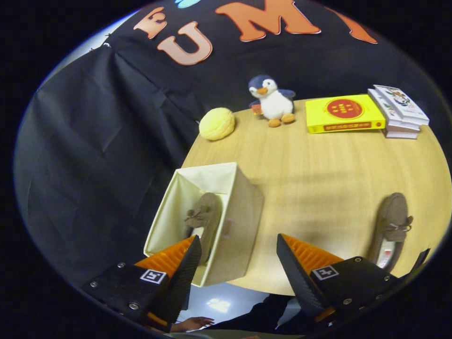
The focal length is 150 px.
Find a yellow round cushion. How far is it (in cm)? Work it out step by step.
Pixel: (217, 124)
Opposite edges: (199, 124), (235, 124)
Size in pixels = 235 − 199 = 36 px
Real size ≈ 15.0 cm
Depth = focal length × real size ÷ size in pixels = 150 × 15.0 ÷ 36 = 62.5 cm
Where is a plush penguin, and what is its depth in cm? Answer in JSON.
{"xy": [272, 101], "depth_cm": 47.8}
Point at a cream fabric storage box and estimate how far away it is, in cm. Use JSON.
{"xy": [240, 212], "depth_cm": 28.2}
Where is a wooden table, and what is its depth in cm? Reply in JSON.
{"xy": [325, 183], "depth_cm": 34.5}
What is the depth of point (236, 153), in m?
0.561
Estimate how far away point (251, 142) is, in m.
0.559
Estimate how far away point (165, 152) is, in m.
1.023
